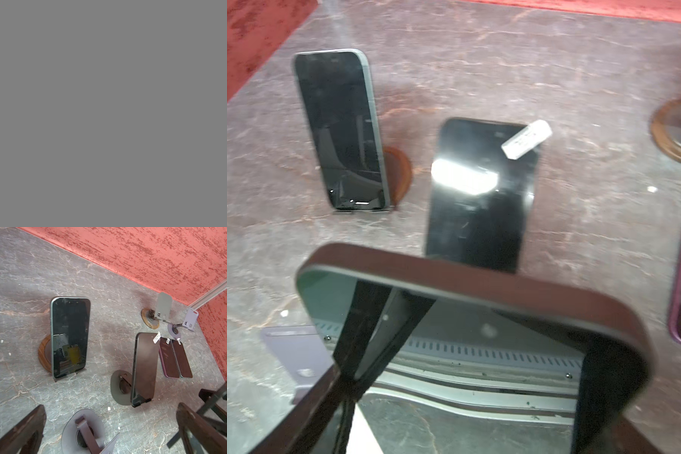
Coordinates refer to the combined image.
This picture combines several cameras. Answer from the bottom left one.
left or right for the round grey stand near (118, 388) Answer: Right
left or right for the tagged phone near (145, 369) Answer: Right
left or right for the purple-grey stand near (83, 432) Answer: Left
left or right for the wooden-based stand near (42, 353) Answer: Left
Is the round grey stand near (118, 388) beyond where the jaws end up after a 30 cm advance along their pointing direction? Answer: No
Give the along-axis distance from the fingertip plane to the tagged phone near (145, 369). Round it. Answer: 16 cm
